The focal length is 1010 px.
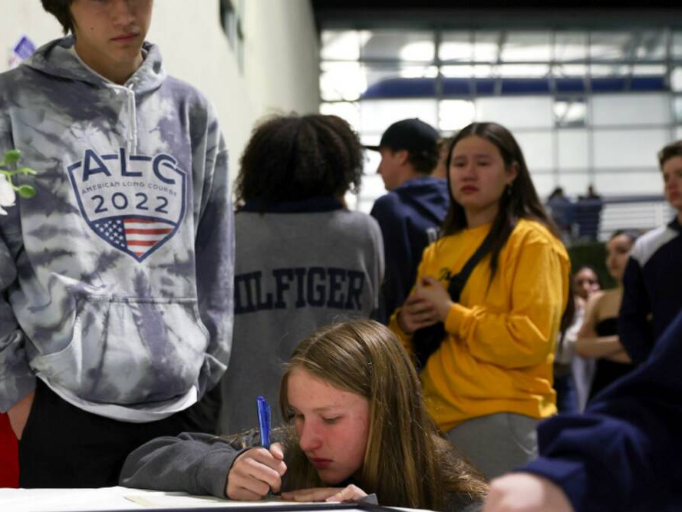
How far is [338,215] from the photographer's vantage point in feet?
8.18

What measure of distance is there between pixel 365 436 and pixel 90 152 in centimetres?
69

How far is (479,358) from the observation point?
243cm

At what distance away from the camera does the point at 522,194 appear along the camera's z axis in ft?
8.79

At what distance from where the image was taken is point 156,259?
1.77m

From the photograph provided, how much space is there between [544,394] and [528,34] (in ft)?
47.8

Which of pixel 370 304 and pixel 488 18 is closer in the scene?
pixel 370 304

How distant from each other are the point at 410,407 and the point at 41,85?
0.85 meters

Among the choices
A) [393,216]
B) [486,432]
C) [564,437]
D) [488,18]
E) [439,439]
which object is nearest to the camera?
[564,437]

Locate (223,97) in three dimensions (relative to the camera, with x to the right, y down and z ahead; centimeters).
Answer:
(-69, -94, 597)

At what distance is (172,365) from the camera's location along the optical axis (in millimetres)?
1725

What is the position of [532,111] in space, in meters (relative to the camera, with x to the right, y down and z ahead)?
(3.14, -2.37, 16.75)

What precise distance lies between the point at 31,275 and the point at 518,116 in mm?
15538

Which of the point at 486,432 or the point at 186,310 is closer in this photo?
the point at 186,310

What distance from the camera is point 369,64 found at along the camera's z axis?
16.4 m

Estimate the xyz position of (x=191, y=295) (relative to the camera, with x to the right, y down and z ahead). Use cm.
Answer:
(-27, 7, 182)

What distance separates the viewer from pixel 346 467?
1.54 metres

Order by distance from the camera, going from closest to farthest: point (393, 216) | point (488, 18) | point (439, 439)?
1. point (439, 439)
2. point (393, 216)
3. point (488, 18)

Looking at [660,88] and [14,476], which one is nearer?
[14,476]

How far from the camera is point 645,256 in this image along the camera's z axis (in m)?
3.93

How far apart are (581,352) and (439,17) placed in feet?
38.6

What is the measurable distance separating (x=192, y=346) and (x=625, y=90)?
16.0m

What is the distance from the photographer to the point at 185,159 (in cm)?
186
